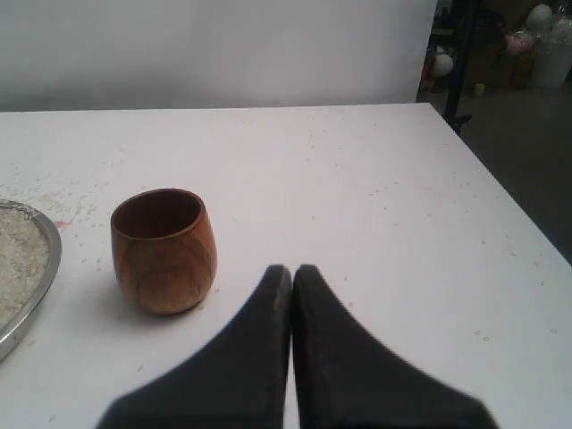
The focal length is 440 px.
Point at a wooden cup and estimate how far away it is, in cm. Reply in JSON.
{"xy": [165, 253], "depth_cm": 31.0}
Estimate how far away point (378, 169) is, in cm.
53.2
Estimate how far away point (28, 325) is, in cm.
33.1
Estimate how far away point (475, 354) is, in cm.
31.5
